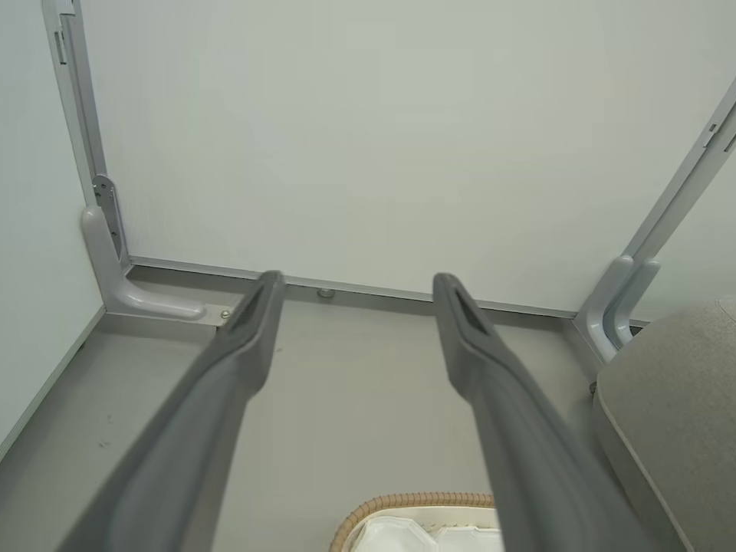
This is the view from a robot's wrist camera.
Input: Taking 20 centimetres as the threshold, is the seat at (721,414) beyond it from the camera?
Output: Yes
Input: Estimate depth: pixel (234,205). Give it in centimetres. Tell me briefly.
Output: It's about 67.7 centimetres away.
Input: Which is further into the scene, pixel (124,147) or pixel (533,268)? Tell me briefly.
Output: Pixel (533,268) is more distant.
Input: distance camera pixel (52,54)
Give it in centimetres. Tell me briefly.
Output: Close to 41.0 centimetres.
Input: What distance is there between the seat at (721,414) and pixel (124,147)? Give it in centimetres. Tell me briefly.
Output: Straight line: 93.1 centimetres.
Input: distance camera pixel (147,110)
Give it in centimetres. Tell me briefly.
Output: About 57.3 centimetres.
